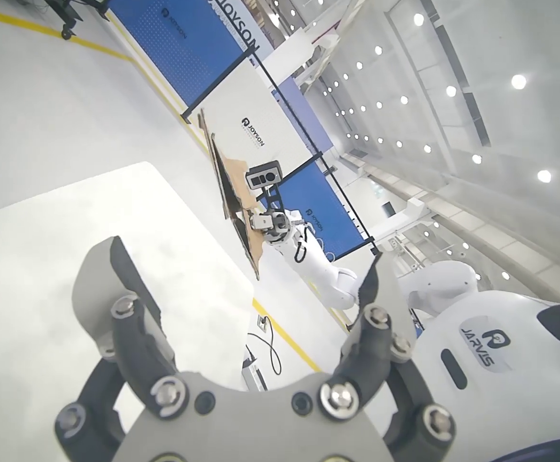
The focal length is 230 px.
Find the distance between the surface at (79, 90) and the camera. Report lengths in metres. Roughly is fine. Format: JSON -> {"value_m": 1.5}
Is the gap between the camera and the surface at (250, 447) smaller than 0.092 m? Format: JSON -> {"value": true}
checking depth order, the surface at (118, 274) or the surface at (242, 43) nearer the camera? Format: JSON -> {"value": "surface at (118, 274)"}
